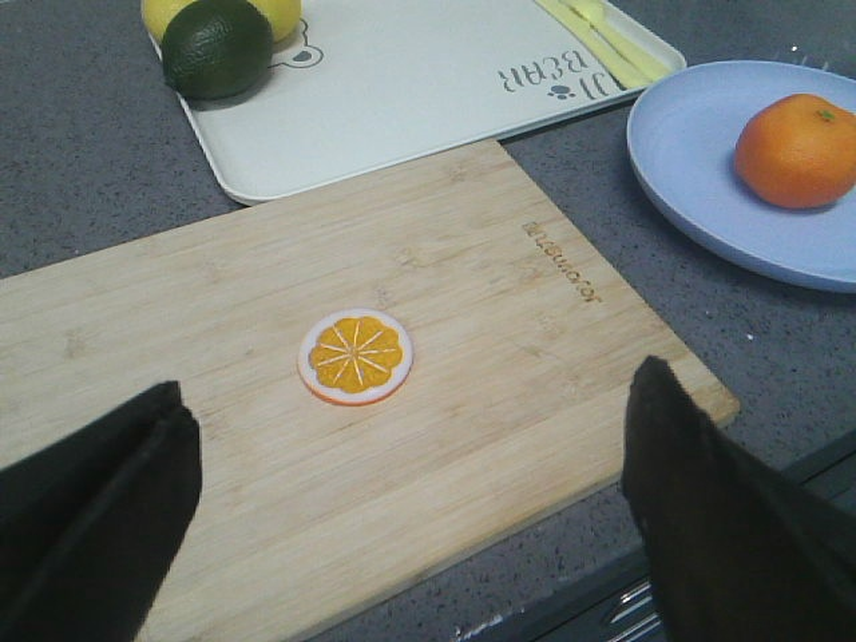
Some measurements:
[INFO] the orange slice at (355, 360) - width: 2.2 in
